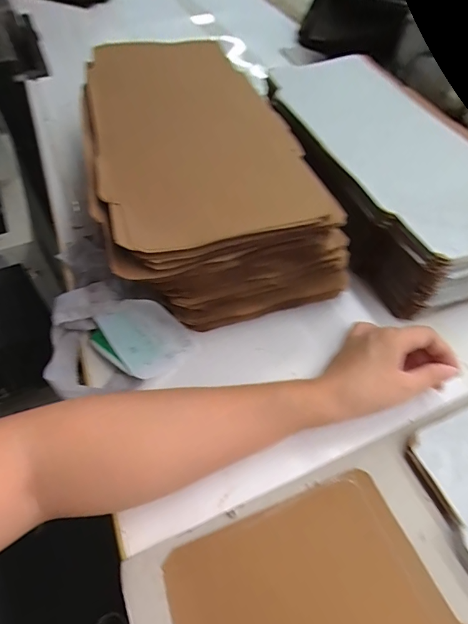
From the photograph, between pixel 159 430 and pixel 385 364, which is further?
pixel 385 364

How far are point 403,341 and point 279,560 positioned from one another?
7.92 inches

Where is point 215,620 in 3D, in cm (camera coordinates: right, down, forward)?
(-1.3, 21.9, 26.8)

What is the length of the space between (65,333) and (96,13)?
0.91 metres

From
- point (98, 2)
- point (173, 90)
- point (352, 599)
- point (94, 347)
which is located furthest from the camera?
point (98, 2)

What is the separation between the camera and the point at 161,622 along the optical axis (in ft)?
0.82

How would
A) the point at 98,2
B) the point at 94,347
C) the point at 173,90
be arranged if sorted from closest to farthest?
the point at 94,347, the point at 173,90, the point at 98,2

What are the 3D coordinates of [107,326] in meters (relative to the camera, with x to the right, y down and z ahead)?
(-0.122, 0.014, 0.362)

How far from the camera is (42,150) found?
57.5 centimetres

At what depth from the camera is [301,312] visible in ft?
1.32

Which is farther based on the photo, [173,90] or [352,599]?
[173,90]

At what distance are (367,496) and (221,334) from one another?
0.19 m

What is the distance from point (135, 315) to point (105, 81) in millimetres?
264

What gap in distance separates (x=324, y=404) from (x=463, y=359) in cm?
18.4

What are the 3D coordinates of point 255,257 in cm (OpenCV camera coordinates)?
(1.9, -4.8, 33.3)

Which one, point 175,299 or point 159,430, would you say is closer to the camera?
point 159,430

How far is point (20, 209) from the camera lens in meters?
0.78

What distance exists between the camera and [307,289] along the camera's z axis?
38.6 centimetres

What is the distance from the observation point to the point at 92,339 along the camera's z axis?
361mm

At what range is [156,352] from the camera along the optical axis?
0.36 m

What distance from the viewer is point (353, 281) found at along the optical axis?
41.9 cm

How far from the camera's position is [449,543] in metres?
0.28

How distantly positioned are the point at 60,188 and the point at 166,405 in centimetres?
36.3
